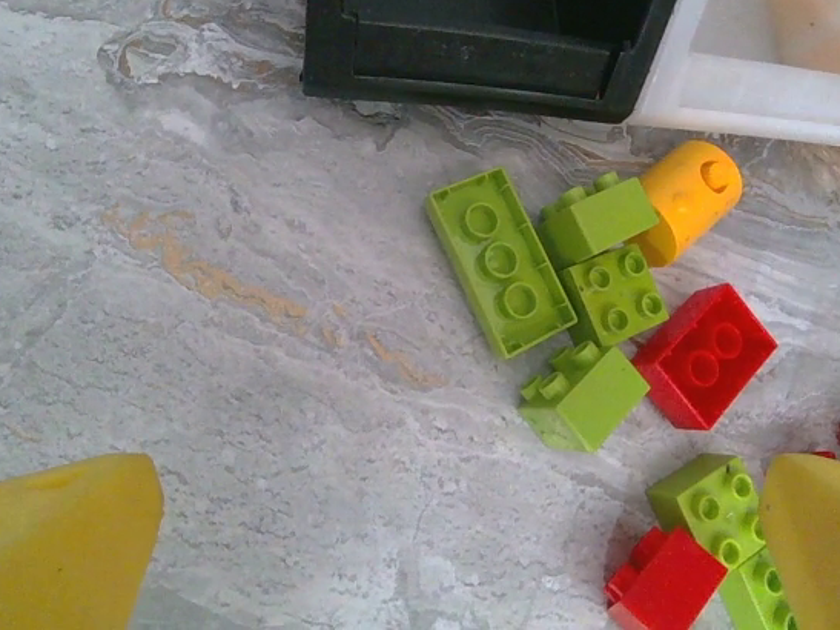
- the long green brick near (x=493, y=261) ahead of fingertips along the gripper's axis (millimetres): 129
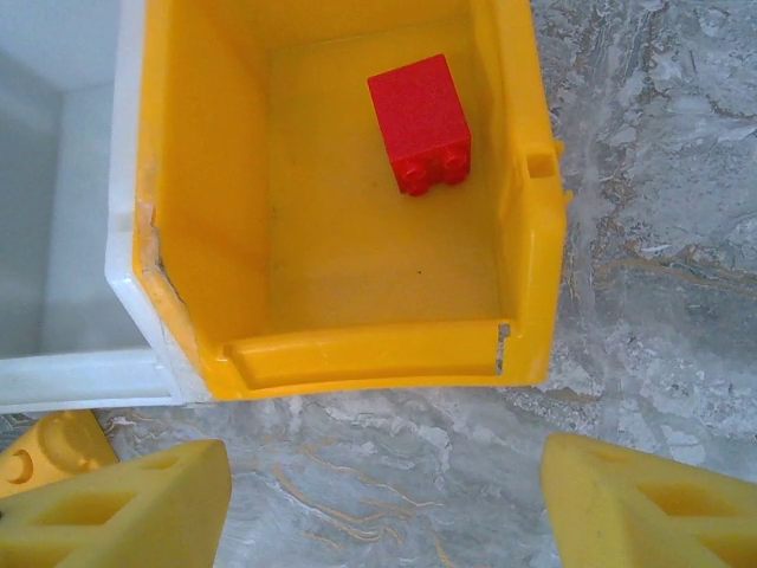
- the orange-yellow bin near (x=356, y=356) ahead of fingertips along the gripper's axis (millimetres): 63
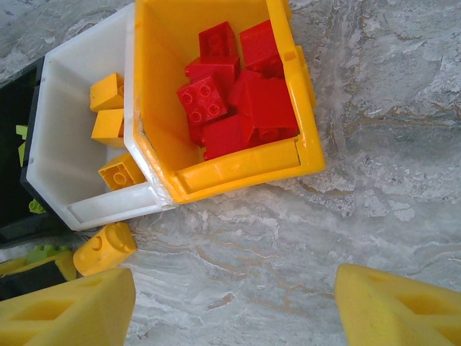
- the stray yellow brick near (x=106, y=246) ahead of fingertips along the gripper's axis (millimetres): 131
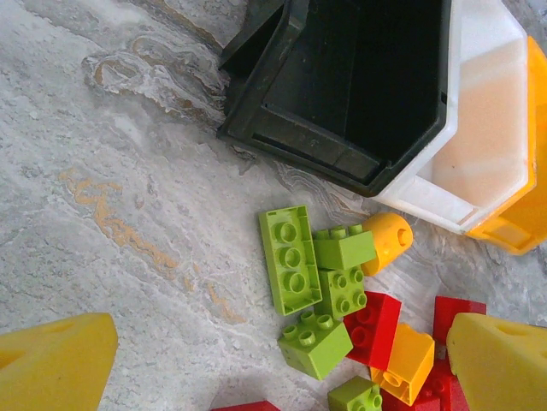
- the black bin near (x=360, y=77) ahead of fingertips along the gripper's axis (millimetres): 216
